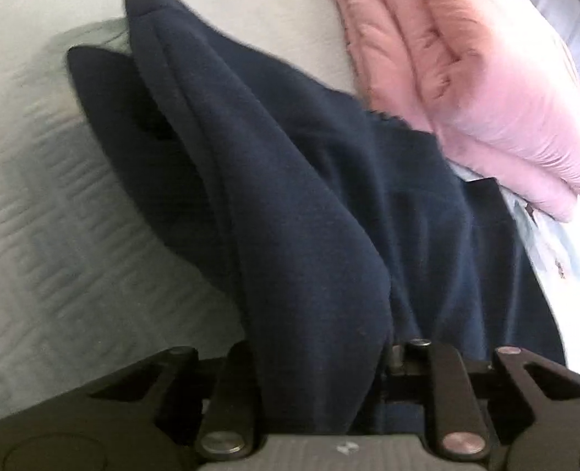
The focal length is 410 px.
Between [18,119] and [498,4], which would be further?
[498,4]

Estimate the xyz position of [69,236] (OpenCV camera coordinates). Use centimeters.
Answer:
(-11.5, 0.1, 19.2)

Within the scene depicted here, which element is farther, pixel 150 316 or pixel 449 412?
pixel 150 316

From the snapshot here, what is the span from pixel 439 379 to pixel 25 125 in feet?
0.796

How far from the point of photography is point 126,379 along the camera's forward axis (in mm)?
82

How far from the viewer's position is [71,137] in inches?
8.49

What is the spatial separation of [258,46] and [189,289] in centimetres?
26.1

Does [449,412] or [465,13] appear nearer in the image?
[449,412]

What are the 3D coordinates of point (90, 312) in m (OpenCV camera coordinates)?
(-0.099, 0.037, 0.183)

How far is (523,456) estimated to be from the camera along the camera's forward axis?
0.050 meters

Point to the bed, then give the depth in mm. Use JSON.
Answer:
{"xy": [7, 108], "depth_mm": 195}

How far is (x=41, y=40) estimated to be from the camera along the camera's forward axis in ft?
0.744

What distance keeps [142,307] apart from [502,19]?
19.34 inches

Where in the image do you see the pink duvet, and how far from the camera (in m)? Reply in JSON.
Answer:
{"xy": [464, 75], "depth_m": 0.372}

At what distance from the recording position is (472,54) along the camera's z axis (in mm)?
361

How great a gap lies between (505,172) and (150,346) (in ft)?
1.650

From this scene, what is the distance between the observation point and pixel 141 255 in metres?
0.214

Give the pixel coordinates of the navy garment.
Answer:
[294,185]

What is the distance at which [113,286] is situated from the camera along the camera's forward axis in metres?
0.196

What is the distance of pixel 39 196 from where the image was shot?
19.0 cm
